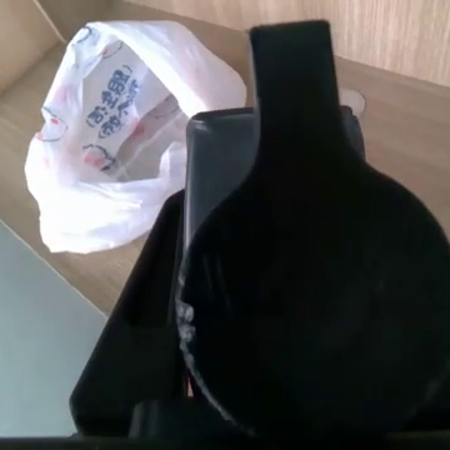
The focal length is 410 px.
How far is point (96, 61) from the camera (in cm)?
57.1
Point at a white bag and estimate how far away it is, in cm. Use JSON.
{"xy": [124, 120], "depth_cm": 60.7}
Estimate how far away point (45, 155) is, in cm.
54.0
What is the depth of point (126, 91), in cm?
60.7
